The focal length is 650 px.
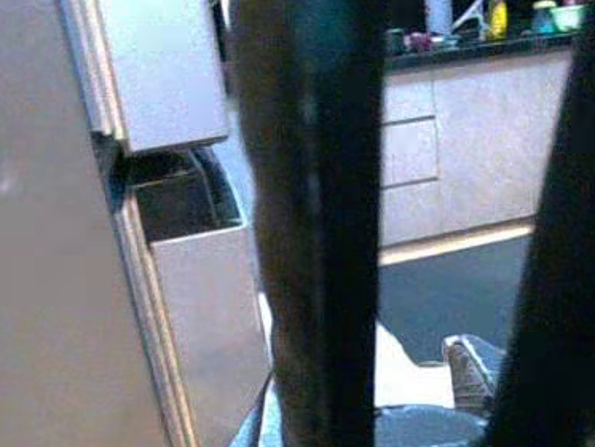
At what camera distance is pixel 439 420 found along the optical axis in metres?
0.065

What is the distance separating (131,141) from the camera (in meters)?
0.297

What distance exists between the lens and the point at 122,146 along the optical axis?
305mm

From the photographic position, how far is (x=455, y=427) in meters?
0.063
